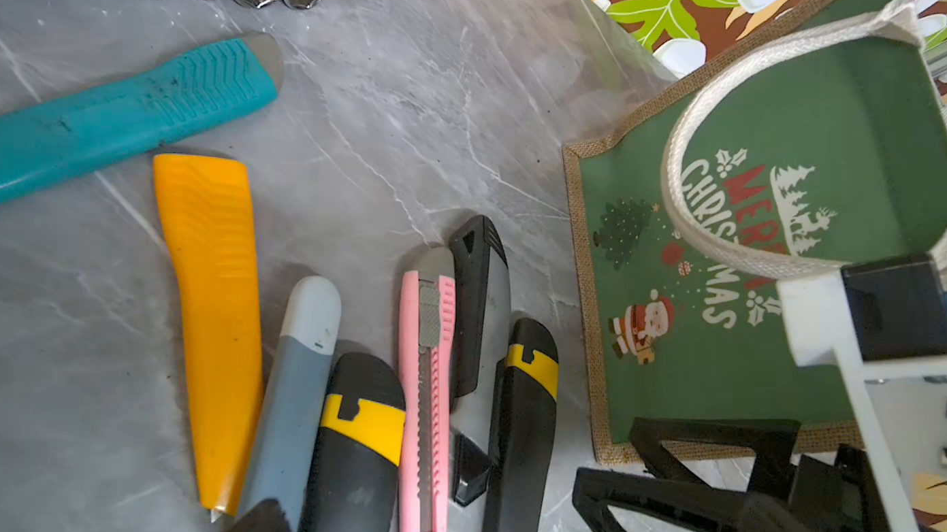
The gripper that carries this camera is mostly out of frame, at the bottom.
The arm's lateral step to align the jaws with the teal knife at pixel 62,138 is 169 mm to the left.
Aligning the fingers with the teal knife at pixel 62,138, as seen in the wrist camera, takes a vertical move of 51 mm up.
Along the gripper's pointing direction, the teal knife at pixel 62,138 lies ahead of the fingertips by 112 mm.
